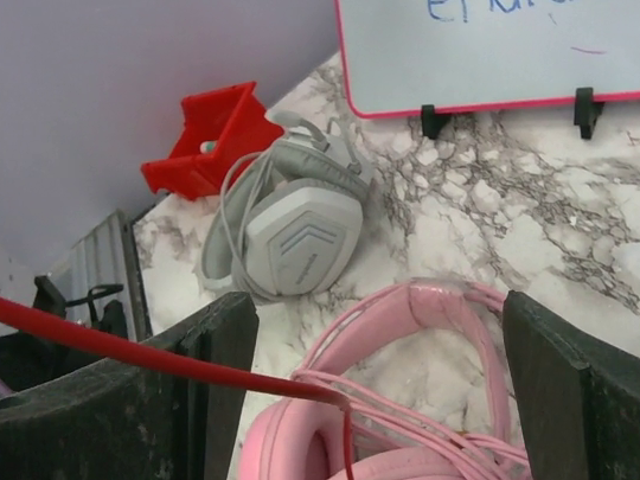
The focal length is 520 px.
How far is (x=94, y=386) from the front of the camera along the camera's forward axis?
86 mm

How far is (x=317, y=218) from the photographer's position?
43.2 centimetres

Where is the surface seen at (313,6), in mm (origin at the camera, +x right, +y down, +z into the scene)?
(-7, -331, 733)

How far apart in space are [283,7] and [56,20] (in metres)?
0.276

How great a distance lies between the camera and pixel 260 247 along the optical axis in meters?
0.443

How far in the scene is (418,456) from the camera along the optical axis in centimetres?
26.9

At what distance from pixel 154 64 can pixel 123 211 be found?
0.763 ft

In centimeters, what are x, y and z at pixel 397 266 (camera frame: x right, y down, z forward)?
(7.1, 2.3, 45.8)

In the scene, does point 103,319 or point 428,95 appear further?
point 103,319

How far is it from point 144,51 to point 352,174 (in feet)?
1.316

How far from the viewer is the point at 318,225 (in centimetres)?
43.4

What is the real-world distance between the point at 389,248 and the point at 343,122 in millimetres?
217

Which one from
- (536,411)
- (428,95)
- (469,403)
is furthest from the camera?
(428,95)

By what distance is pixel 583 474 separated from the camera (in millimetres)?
79

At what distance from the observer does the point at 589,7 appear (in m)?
0.378

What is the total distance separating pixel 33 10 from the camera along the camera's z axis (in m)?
0.639

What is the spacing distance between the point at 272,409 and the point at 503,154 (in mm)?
298

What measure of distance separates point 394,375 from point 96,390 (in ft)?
1.118

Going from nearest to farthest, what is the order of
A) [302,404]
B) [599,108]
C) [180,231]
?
1. [302,404]
2. [599,108]
3. [180,231]

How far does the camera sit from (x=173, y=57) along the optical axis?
28.17 inches

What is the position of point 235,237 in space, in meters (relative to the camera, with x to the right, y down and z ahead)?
(-0.074, -0.002, 0.479)

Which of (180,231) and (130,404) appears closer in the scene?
(130,404)

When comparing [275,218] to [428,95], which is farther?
[428,95]
